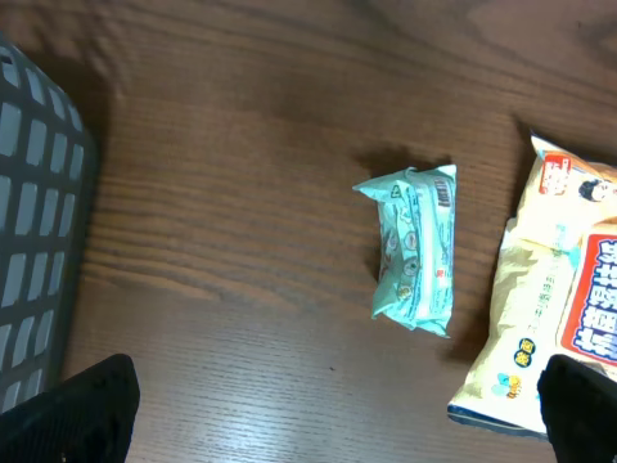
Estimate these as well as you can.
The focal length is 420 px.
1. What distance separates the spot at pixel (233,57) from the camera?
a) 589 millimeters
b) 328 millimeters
b
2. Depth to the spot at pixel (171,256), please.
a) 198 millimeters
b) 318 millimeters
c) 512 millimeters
b
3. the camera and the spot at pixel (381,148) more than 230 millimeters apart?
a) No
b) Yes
b
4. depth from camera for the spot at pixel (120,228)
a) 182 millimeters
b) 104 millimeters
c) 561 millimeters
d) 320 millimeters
d
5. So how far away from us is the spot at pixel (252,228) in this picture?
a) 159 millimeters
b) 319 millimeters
b
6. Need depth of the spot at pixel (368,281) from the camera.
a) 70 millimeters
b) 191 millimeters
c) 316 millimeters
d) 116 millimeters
c
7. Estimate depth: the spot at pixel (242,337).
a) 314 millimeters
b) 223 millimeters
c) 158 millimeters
a
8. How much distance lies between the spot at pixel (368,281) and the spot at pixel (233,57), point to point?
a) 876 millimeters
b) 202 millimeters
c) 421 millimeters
b
